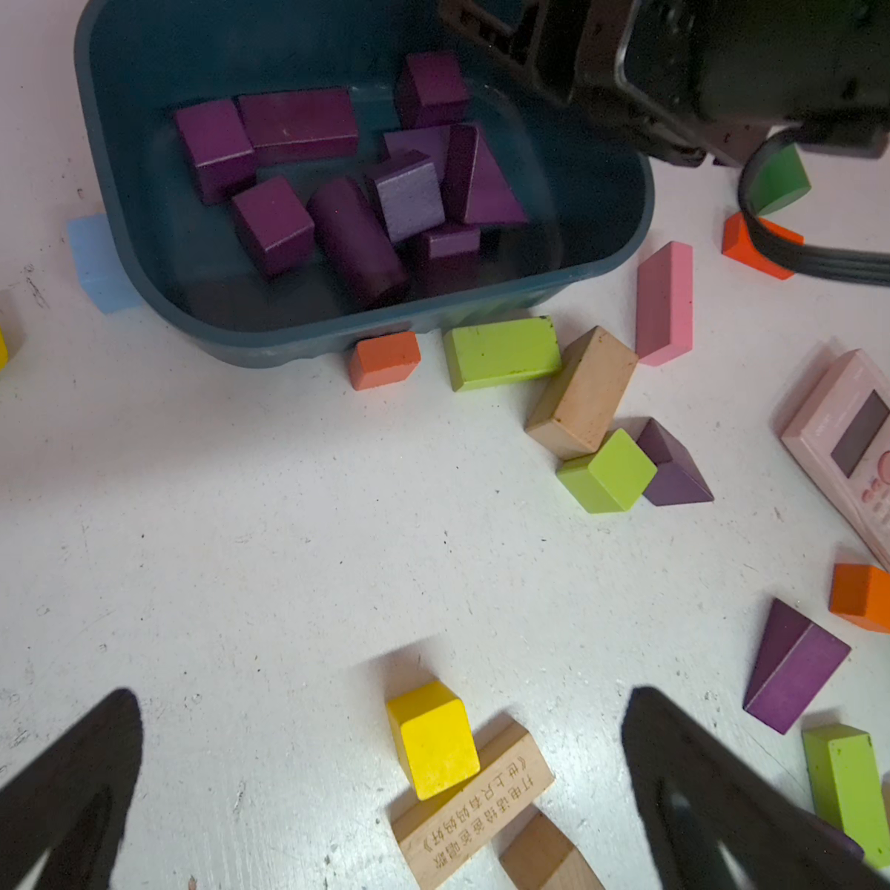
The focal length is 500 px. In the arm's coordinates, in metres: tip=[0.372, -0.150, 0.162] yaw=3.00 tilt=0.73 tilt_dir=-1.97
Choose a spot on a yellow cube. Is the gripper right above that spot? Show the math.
Yellow cube: pixel (431, 730)
Spot straight below the gripper: (311, 628)
Error right in the image: about 0.049 m
Error up in the image: about -0.037 m
Image right, in the arm's axes = (cos(yaw), sin(yaw)) = (cos(3.00), sin(3.00)) = (-0.990, 0.141)
Image up, in the arm's axes = (-sin(yaw), cos(yaw)) = (-0.141, -0.990)
Move = error right * image right + error up * image up = 0.049 * (-0.990, 0.141) + (-0.037) * (-0.141, -0.990) = (-0.043, 0.044) m
New position = tip + move = (0.372, -0.150) + (-0.043, 0.044) = (0.329, -0.106) m
Distance to move = sqrt((-0.043)^2 + 0.044^2) = 0.062 m
Lined up (within 0.02 m)? 0.062 >= 0.02, so no
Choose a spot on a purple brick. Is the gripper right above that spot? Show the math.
Purple brick: pixel (218, 150)
Spot straight below the gripper: (311, 628)
Error right in the image: about -0.052 m
Error up in the image: about 0.203 m
Image right, in the arm's axes = (cos(yaw), sin(yaw)) = (cos(3.00), sin(3.00)) = (-0.990, 0.141)
Image up, in the arm's axes = (-sin(yaw), cos(yaw)) = (-0.141, -0.990)
Move = error right * image right + error up * image up = -0.052 * (-0.990, 0.141) + 0.203 * (-0.141, -0.990) = (0.023, -0.208) m
New position = tip + move = (0.372, -0.150) + (0.023, -0.208) = (0.395, -0.358) m
Distance to move = sqrt(0.023^2 + (-0.208)^2) = 0.209 m
Lined up (within 0.02 m)? 0.209 >= 0.02, so no
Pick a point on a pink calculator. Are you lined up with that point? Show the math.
Pink calculator: pixel (851, 437)
Spot straight below the gripper: (311, 628)
Error right in the image: about 0.319 m
Error up in the image: about 0.096 m
Image right, in the arm's axes = (cos(yaw), sin(yaw)) = (cos(3.00), sin(3.00)) = (-0.990, 0.141)
Image up, in the arm's axes = (-sin(yaw), cos(yaw)) = (-0.141, -0.990)
Move = error right * image right + error up * image up = 0.319 * (-0.990, 0.141) + 0.096 * (-0.141, -0.990) = (-0.329, -0.050) m
New position = tip + move = (0.372, -0.150) + (-0.329, -0.050) = (0.043, -0.200) m
Distance to move = sqrt((-0.329)^2 + (-0.050)^2) = 0.333 m
Lined up (within 0.02 m)? 0.333 >= 0.02, so no
